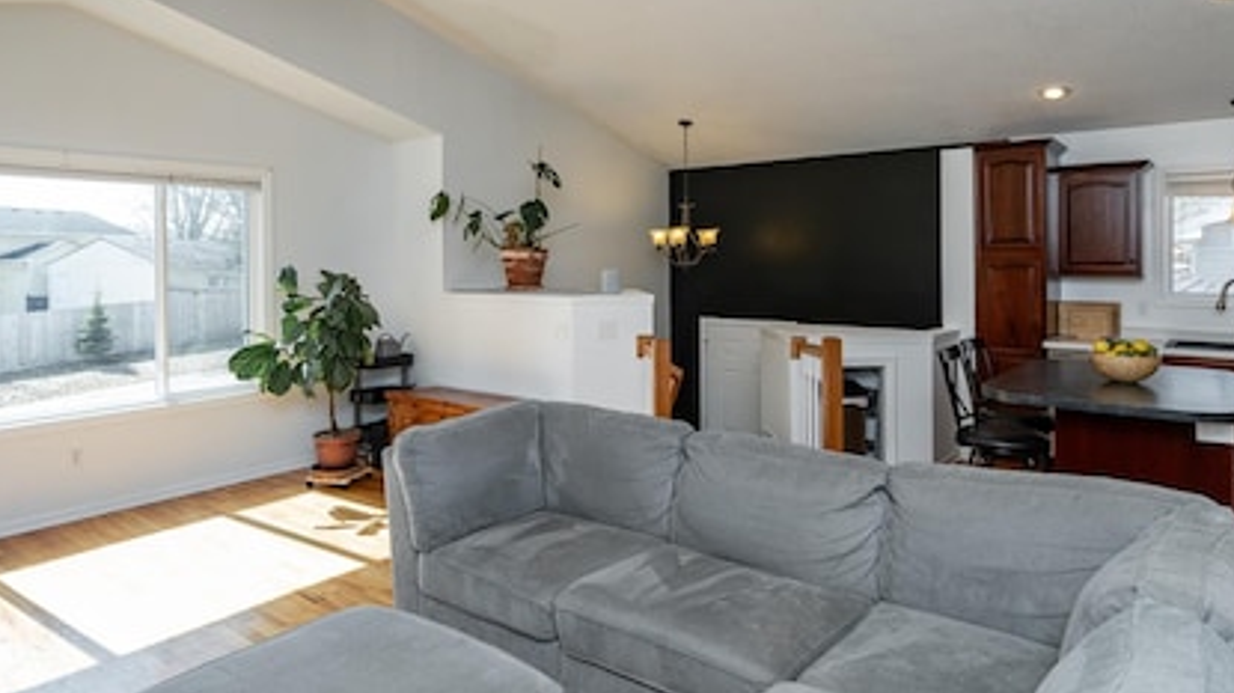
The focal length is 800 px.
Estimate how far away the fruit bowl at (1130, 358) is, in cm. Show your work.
Edge pixels: (1090, 360), (1161, 361)
True size ≈ 31.2 cm
Apparent size = √((1161 - 1090)² + (361 - 360)²) = 71 px
Depth = focal length · true size / apparent size = 800 · 31.2 / 71 = 351.5 cm
